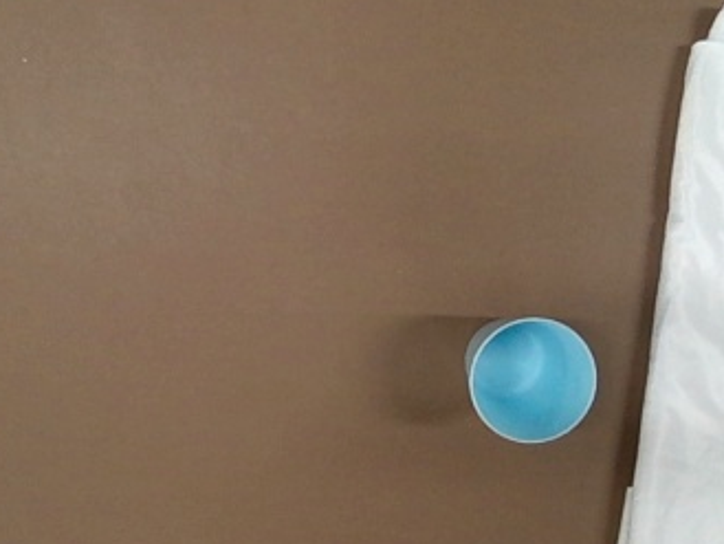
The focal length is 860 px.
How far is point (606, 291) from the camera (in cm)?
58.8
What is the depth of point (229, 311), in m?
0.591
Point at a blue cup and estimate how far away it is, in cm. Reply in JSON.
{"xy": [531, 371], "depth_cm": 57.3}
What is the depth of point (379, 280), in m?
0.588
